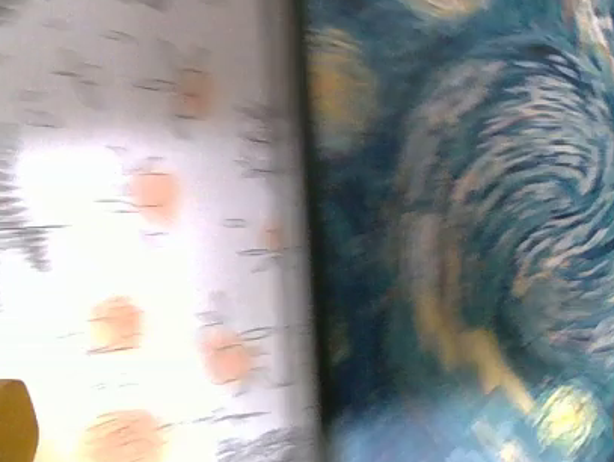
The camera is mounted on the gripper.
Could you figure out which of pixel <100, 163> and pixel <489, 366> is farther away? Pixel <100, 163>.
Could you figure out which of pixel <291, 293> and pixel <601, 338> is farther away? Pixel <291, 293>.
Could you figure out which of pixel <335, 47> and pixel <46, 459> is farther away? Pixel <46, 459>.
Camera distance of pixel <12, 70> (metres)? Approx. 0.18 meters.
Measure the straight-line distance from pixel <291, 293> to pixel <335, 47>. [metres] Approx. 0.10 meters.
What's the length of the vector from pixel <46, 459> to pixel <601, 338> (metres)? Approx. 0.16 meters.
